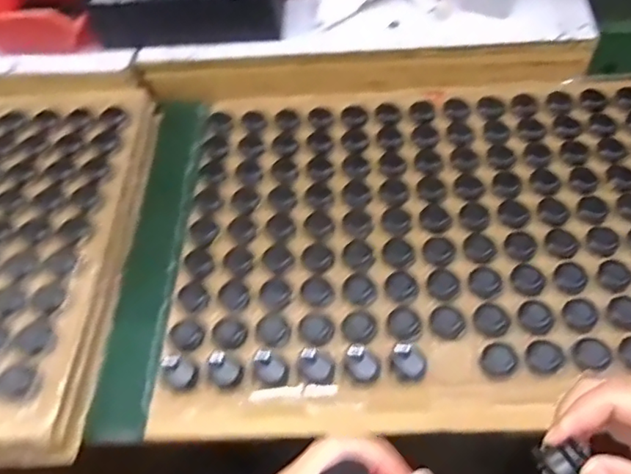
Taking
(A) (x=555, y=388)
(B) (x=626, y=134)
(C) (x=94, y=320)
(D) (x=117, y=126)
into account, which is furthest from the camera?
(D) (x=117, y=126)

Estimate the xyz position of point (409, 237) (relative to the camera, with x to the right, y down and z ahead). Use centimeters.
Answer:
(8.8, 0.1, 52.9)

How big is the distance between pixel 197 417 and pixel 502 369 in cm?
24.7

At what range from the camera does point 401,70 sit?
631mm

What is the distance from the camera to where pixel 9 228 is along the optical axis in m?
0.558

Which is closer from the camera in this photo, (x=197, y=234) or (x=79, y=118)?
(x=197, y=234)

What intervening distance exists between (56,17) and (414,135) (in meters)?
0.387

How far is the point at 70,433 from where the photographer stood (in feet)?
1.531

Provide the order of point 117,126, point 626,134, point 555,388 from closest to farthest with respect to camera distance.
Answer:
point 555,388, point 626,134, point 117,126

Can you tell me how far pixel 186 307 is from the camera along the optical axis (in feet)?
1.714

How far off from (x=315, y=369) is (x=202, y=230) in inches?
7.54

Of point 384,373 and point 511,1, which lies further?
point 511,1

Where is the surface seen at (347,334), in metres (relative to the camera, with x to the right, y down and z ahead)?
(0.028, 0.083, 0.486)

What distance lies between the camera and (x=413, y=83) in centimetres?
63.9

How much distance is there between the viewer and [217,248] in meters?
0.555

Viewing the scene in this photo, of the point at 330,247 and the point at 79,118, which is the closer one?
the point at 330,247

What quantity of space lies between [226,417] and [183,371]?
0.169 feet

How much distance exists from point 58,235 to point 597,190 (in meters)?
0.511

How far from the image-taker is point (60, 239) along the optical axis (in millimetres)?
545

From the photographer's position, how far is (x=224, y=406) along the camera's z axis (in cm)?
45.8

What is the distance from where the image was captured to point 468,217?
53.1cm

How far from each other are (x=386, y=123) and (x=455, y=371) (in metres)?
0.287

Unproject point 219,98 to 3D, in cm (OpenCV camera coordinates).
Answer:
(-11.1, -16.0, 67.4)
